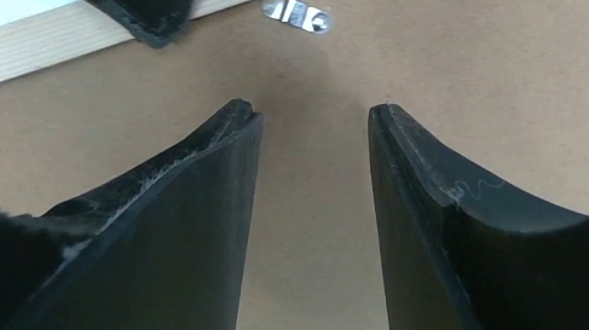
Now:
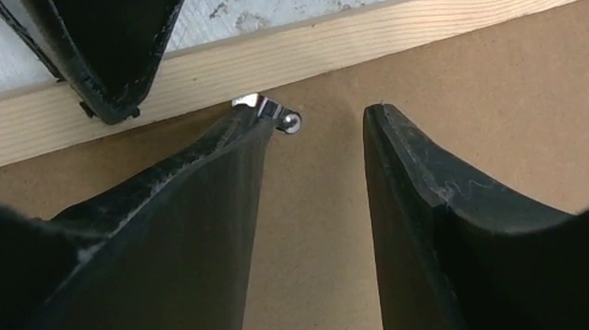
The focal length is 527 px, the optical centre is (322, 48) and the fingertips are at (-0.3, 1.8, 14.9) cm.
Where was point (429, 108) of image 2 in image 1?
[465, 4]
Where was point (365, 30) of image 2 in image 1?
out of view
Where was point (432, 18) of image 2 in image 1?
out of view
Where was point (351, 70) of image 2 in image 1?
out of view
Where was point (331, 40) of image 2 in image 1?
out of view
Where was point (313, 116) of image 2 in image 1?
[342, 16]
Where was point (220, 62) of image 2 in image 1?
out of view
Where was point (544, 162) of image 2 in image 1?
out of view
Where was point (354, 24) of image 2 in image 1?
out of view
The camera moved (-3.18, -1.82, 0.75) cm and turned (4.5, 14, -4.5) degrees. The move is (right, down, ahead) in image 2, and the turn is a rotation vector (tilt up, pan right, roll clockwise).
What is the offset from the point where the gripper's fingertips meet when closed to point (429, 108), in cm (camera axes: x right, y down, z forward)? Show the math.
Match in image 1: (465, 4)
Lens distortion: small
Without the rotation = (465, 4) rotated by (-4.5, -14, 4.5) degrees = (334, 52)
Shift in x = 334 - 429 = -95 px
Pixels from centre = 334 - 322 = 12 px
Depth = (focal length * move right - pixels from centre * move ahead) / shift = (527 * (-3.18) - 12 * 0.75) / (-95) = (-1675.86 - 9) / (-95) = -1684.86 / (-95) = 17.7 cm
Right of the camera = (x - centre x) * depth / focal length = (429 - 322) * 17.7 / 527 = 3.6 cm
Down from the camera = (y - centre y) * depth / focal length = (108 - 48) * 17.7 / 527 = 2.0 cm
Offset = (right, down, depth) - fingertips = (3.6, 2.0, 17.7) - (-0.3, 1.8, 14.9) = (3.9, 0.2, 2.8) cm
Would closing now pinch that exact spot? no
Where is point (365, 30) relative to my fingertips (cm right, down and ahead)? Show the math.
Match in image 1: out of view, so can't triangulate
Depth by eye ~ 16.3 cm
Right of the camera = (x - centre x) * depth / focal length = (365 - 322) * 16.3 / 527 = 1.3 cm
Down from the camera = (y - centre y) * depth / focal length = (30 - 48) * 16.3 / 527 = -0.6 cm
Offset = (right, down, depth) - fingertips = (1.3, -0.6, 16.3) - (-0.3, 1.8, 14.9) = (1.6, -2.4, 1.4) cm
Would closing now pinch that exact spot? no
